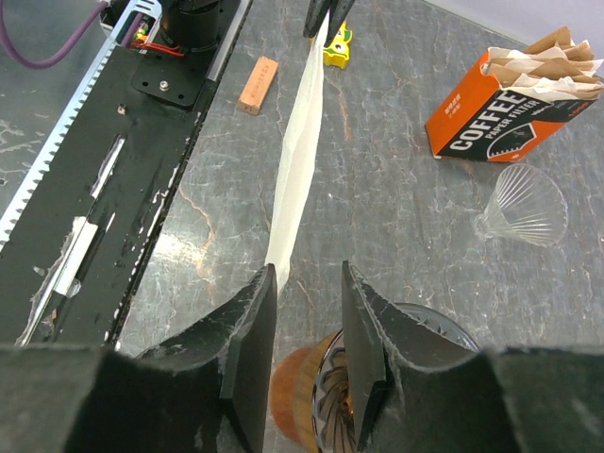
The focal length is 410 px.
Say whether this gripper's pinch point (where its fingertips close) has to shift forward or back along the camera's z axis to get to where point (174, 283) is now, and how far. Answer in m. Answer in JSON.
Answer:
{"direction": "forward", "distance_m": 0.248}

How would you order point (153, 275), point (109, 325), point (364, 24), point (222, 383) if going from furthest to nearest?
point (364, 24) > point (153, 275) > point (109, 325) > point (222, 383)

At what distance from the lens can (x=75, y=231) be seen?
1.275ft

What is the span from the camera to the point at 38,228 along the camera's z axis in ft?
1.251

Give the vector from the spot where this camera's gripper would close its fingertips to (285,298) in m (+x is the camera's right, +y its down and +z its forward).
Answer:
(-0.019, 0.056, 0.268)

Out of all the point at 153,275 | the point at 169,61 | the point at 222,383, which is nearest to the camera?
the point at 222,383

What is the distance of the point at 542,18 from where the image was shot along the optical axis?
67.3cm

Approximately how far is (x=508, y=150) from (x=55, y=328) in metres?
0.542

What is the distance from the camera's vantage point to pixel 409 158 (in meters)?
0.514

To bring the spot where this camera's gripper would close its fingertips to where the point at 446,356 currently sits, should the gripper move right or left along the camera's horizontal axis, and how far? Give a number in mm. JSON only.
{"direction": "right", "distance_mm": 23}

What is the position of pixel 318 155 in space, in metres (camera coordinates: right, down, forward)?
(0.020, -0.085, 0.485)

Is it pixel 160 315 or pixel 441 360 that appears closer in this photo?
pixel 441 360

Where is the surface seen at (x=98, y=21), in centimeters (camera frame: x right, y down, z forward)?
(-23.4, -23.7, 47.4)

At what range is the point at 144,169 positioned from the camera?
1.400ft

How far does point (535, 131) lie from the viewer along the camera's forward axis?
0.479 meters

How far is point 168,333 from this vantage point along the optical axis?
381mm

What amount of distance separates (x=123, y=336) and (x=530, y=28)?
776 millimetres

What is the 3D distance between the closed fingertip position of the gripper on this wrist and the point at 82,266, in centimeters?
31.1

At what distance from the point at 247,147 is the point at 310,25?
32.0 centimetres

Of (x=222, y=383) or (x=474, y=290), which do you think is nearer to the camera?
(x=222, y=383)

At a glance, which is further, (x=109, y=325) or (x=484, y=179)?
(x=484, y=179)

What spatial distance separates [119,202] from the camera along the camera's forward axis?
0.410m

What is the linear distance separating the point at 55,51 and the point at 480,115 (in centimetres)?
47.2

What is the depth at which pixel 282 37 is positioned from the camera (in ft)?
1.744

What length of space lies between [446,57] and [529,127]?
0.616 ft

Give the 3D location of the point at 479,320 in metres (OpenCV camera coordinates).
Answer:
(0.204, 0.108, 0.460)

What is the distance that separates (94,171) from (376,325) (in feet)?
1.313
